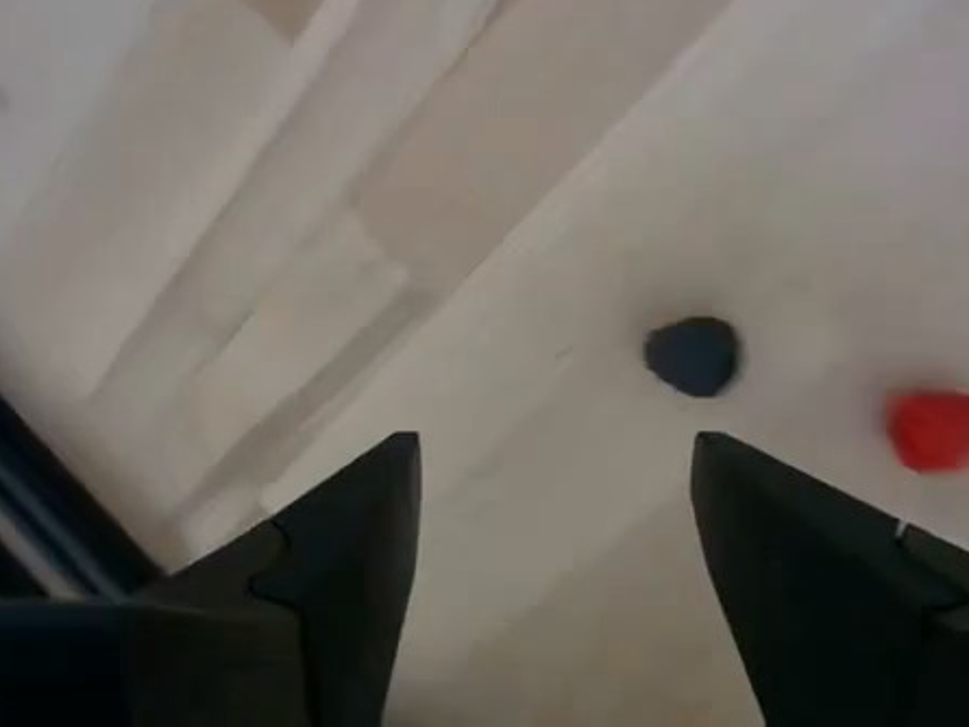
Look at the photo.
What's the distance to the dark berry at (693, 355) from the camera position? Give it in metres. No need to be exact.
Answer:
0.21
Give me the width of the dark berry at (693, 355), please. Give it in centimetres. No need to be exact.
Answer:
3
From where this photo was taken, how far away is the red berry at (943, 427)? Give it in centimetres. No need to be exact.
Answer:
20
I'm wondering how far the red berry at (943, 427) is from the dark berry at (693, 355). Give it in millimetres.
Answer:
72
